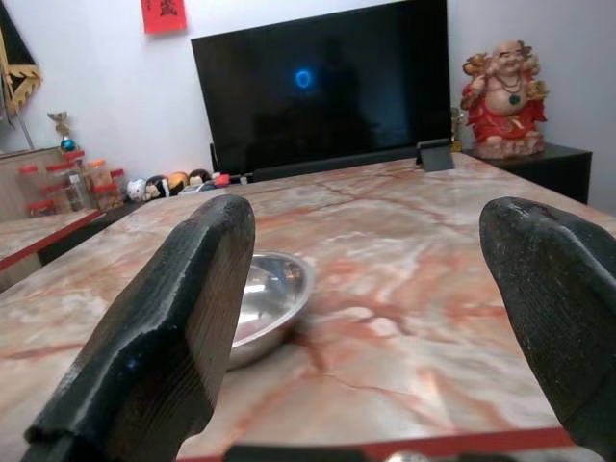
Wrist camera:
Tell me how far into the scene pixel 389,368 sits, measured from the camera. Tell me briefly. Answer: Depth: 291 mm.
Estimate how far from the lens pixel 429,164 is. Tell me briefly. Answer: 873 mm or so.
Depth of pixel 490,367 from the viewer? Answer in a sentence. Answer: Pixel 490,367 sits about 273 mm away.
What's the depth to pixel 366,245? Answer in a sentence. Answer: I'd estimate 523 mm.
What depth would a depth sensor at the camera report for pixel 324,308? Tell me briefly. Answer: Close to 386 mm.
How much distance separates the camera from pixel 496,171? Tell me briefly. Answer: About 783 mm from the camera.
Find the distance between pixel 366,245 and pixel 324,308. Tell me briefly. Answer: About 160 mm, straight-line.
